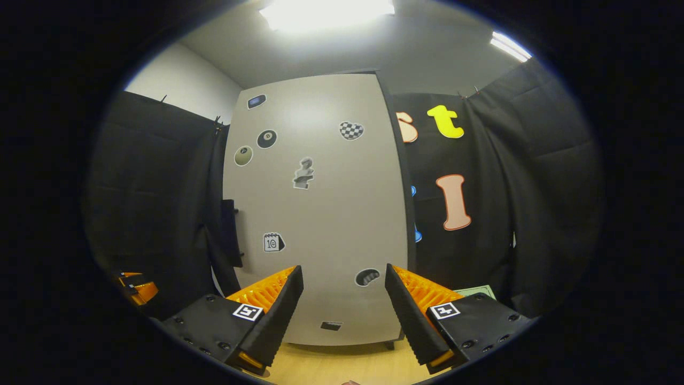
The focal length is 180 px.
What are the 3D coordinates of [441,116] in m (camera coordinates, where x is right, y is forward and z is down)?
(0.588, 0.795, -0.540)

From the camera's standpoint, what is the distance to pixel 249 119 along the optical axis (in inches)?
12.01

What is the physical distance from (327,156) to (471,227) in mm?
888

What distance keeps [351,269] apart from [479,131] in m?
1.043

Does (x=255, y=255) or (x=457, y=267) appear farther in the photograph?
(x=457, y=267)

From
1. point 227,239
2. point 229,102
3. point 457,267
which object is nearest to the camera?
point 227,239

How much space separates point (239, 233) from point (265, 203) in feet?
0.304

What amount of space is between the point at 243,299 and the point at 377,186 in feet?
0.917

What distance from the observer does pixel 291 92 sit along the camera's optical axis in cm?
31.8

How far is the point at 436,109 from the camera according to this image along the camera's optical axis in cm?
80.6

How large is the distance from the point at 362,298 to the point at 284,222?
235mm

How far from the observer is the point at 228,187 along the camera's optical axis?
290mm

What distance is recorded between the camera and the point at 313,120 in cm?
31.3

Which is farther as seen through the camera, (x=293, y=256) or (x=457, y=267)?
(x=457, y=267)

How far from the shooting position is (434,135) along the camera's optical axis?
31.59 inches

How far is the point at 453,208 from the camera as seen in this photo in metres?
0.761

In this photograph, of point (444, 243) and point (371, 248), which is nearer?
point (371, 248)

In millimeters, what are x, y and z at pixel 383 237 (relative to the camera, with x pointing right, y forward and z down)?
(76, 300, 85)

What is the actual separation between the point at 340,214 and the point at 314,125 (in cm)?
20.4

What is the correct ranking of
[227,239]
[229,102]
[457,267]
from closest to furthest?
[227,239]
[457,267]
[229,102]

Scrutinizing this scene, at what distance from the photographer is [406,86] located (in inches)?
46.17

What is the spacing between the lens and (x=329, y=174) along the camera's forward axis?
0.304 meters

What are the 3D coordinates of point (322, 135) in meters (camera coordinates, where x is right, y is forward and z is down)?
(-0.040, 0.311, -0.135)
